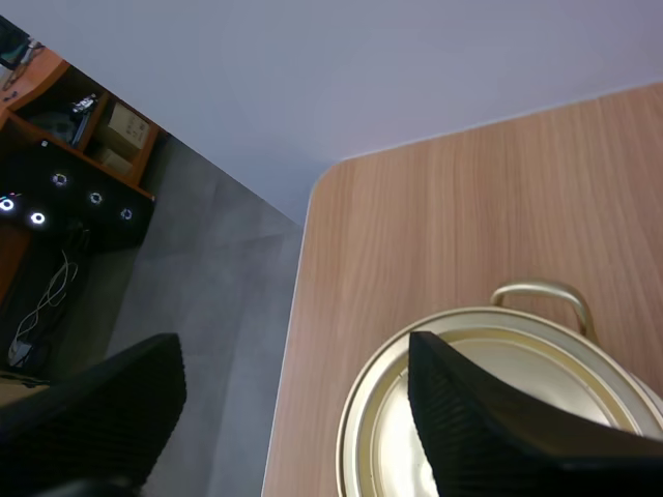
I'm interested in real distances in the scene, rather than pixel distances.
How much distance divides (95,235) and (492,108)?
2.14 meters

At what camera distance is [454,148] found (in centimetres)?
39.8

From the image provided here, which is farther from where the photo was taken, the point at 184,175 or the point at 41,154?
the point at 184,175

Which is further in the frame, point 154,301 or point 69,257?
point 69,257

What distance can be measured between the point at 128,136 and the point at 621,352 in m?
2.25

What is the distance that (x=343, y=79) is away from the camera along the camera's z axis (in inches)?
14.05

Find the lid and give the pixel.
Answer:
(518,378)

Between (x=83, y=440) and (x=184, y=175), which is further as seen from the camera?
(x=184, y=175)

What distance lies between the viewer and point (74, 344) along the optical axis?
6.287 feet

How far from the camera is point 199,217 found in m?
1.82

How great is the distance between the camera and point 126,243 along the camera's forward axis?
6.546ft

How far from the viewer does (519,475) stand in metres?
0.06

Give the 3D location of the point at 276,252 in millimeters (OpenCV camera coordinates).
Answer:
(-231, 17, 1485)

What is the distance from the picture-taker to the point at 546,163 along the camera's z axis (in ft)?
1.12

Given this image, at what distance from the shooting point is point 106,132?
195.0 centimetres

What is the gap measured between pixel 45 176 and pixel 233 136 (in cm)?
161.0

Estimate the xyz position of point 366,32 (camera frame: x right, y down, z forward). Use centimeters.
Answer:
(2.1, -16.7, 31.1)

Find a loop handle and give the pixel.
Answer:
(545, 291)

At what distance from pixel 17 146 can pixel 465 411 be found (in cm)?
202.1
